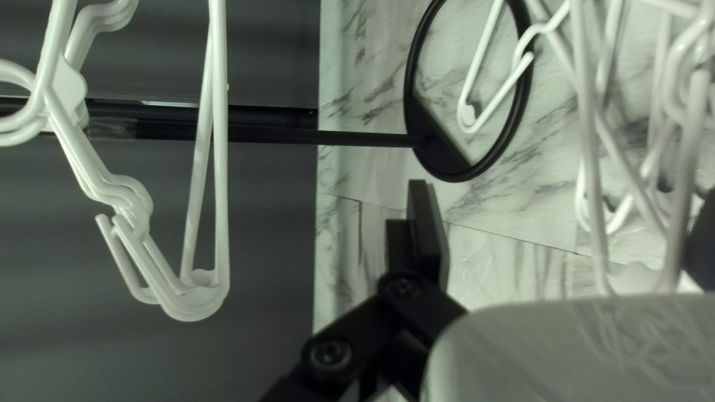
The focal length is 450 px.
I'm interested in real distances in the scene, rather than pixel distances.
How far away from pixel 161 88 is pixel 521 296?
606 mm

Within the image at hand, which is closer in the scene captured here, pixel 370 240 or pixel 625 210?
pixel 625 210

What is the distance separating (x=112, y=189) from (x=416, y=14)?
310mm

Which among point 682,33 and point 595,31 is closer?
point 682,33

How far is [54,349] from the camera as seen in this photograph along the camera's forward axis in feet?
2.227

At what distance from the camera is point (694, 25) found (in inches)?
7.82

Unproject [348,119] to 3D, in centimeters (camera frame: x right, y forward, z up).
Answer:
(-1.1, 58.8, 10.3)

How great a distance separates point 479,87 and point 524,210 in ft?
0.337

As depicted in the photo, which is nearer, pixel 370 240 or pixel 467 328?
pixel 467 328

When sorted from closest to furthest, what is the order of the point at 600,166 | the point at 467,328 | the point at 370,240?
the point at 467,328 → the point at 600,166 → the point at 370,240

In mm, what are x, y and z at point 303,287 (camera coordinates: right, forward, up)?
(-95, 814, -152)

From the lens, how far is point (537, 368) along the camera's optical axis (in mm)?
71

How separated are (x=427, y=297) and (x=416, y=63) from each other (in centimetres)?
36.0

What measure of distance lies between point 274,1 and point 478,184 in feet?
1.813

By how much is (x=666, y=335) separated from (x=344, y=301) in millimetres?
544

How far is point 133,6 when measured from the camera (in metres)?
0.229

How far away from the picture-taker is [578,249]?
0.265 meters

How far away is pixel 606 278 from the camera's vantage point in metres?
0.242

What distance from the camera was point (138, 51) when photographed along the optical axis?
687 mm

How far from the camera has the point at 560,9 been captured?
0.889 feet

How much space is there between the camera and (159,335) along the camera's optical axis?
28.80 inches

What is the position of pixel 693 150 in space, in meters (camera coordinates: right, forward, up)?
(0.148, 0.200, 0.022)

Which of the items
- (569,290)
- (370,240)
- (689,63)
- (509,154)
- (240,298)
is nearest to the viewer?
(689,63)
